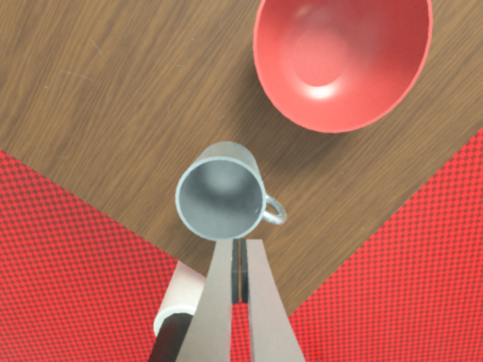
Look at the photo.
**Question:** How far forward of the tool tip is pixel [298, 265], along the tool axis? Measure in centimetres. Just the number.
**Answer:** 22.1

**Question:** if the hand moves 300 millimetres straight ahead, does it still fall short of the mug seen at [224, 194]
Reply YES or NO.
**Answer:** NO

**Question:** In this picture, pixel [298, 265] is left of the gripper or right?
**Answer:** right

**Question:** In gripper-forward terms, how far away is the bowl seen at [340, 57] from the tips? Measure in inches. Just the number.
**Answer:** 8.0

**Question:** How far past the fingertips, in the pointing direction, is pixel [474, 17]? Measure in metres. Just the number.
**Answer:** 0.206

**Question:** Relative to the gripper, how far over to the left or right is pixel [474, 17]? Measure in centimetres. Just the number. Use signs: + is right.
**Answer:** +26.3

